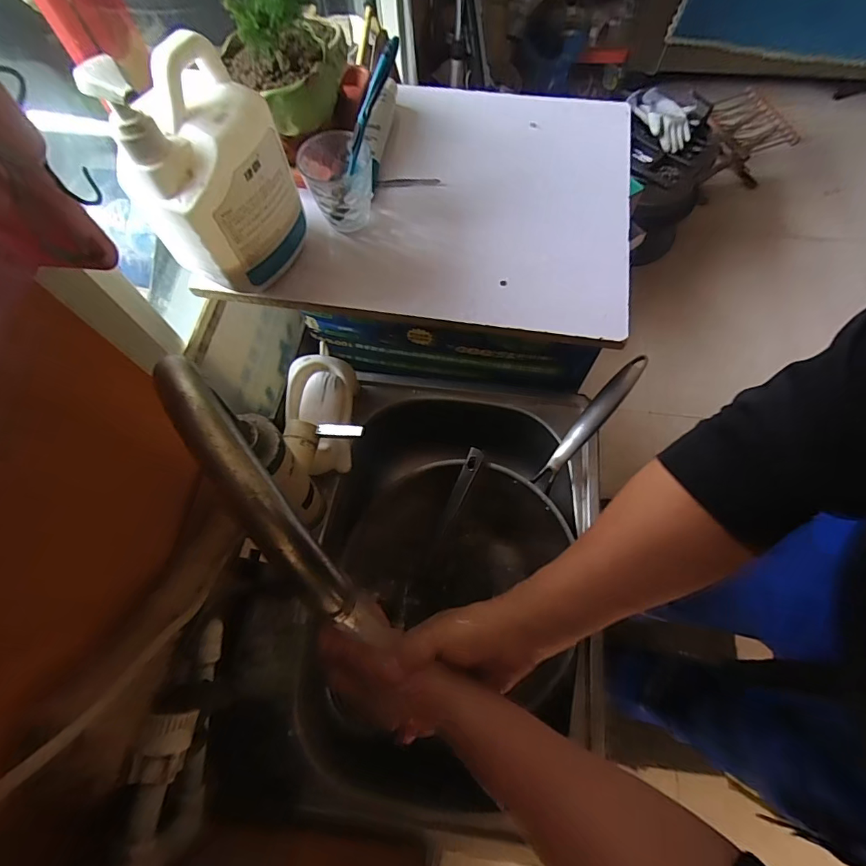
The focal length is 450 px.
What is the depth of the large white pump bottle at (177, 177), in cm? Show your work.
Endpoints: (157, 46), (261, 290)
True span: about 25.1 cm
Apparent span = sqrt((261 - 157)^2 + (290 - 46)^2) = 265 px
Depth = focal length * true span / apparent span = 450 * 25.1 / 265 = 42.6 cm
